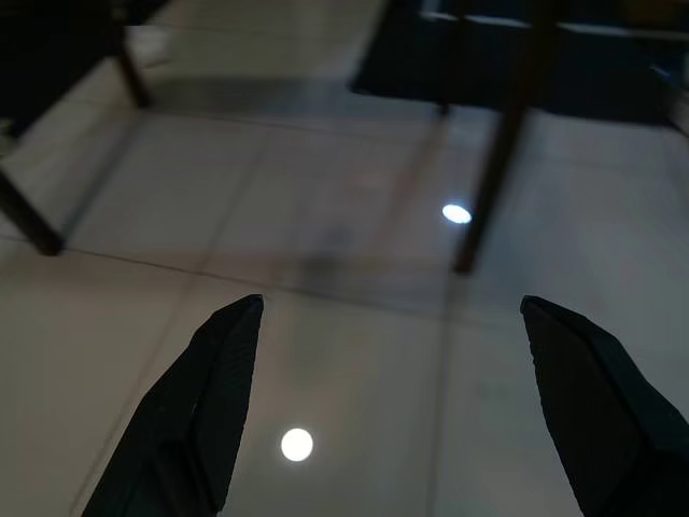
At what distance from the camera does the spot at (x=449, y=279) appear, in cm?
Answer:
The depth at the spot at (x=449, y=279) is 93.1 centimetres.
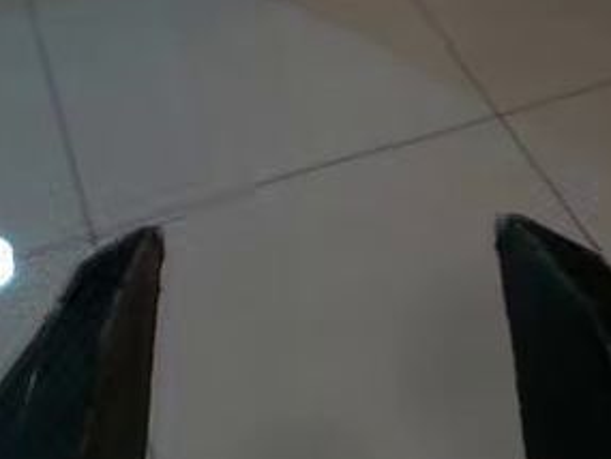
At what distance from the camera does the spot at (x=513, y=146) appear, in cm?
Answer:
The depth at the spot at (x=513, y=146) is 113.6 centimetres.
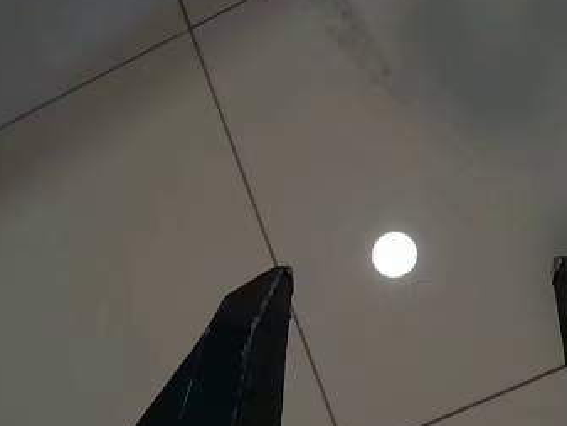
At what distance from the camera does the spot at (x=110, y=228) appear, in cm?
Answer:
The depth at the spot at (x=110, y=228) is 88.3 centimetres.
